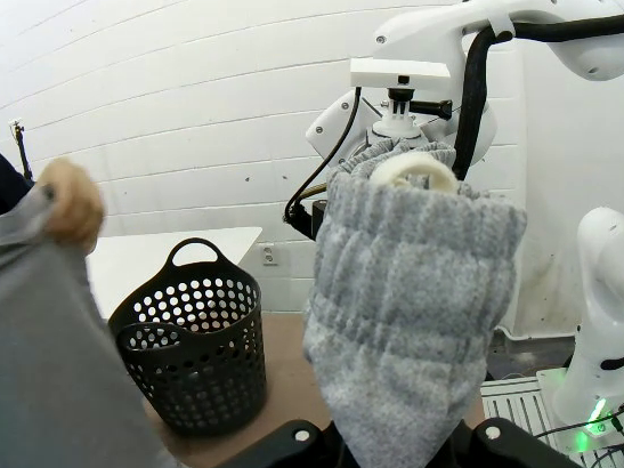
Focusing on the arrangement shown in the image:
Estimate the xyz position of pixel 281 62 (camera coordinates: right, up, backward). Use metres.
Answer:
(-0.130, 0.703, -1.590)

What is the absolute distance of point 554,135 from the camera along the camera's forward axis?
1.464m

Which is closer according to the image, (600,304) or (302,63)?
(600,304)

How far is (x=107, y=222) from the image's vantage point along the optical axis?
2001 millimetres

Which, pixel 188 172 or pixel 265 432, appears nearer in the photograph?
pixel 265 432

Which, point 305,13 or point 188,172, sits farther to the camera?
point 188,172

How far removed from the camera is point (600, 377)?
55.4 cm

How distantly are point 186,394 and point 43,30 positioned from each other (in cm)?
215.7

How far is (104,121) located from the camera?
180.5 centimetres

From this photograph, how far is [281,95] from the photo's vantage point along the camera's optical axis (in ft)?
5.356

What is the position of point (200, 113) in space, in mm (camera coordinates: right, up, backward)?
(-491, 526, -1711)

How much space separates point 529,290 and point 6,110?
302.0cm

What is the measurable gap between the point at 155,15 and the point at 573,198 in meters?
2.022

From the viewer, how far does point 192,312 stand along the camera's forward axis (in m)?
0.710

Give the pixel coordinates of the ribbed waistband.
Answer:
(416, 230)

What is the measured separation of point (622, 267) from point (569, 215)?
1.296 meters

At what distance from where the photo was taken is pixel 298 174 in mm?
1726

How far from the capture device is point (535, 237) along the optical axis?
5.405 ft
